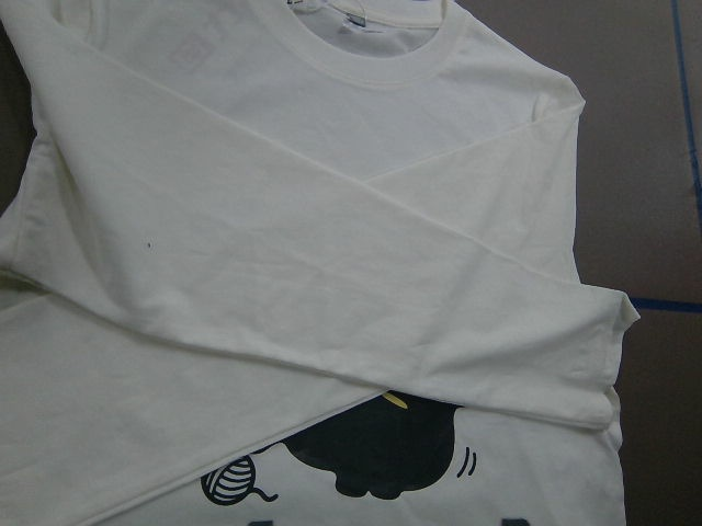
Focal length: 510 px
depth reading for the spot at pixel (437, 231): 15 inches
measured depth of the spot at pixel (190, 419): 12 inches
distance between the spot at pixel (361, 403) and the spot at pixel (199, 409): 4 inches
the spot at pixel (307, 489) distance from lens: 13 inches
